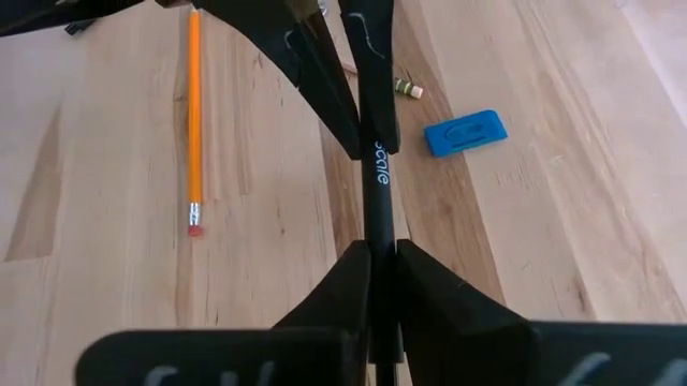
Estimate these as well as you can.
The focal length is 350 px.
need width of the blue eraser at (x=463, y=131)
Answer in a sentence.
The blue eraser at (x=463, y=131) is approximately 2.1 cm in width.

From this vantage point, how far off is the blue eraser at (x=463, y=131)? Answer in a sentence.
The blue eraser at (x=463, y=131) sits 21.5 cm from the camera.

